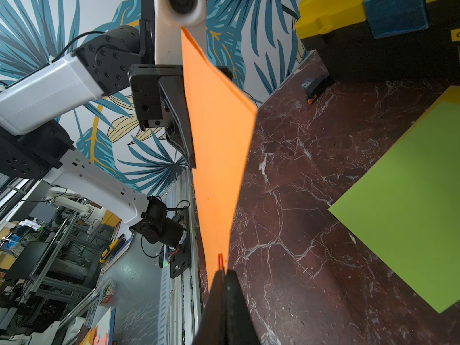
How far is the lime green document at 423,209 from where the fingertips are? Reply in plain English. 27.6cm in a straight line.
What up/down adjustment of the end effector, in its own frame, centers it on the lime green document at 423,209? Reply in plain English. The gripper should go 5.5cm down.
